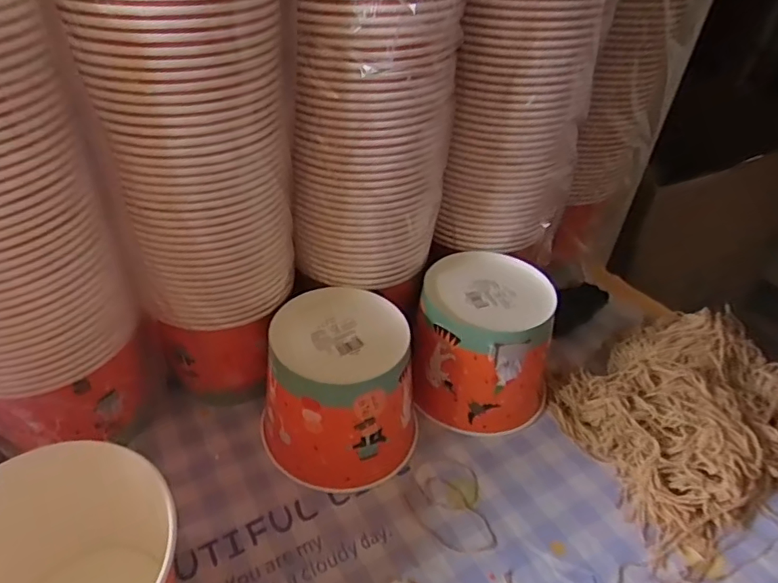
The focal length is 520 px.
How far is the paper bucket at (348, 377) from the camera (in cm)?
50.5
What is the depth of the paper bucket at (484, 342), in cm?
55.3
